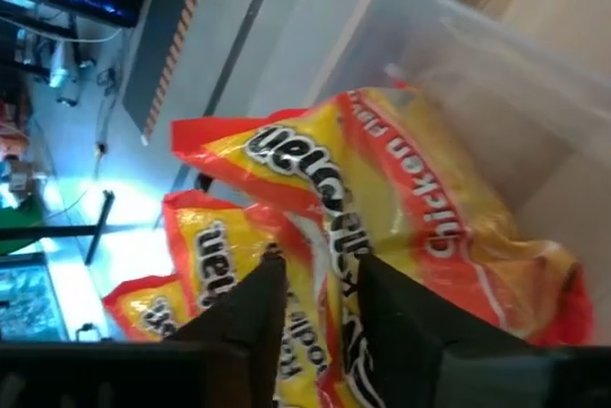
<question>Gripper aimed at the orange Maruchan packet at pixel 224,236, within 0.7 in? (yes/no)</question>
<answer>No</answer>
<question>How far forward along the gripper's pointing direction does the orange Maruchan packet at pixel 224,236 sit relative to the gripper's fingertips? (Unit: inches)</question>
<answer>1.4 in or so.</answer>
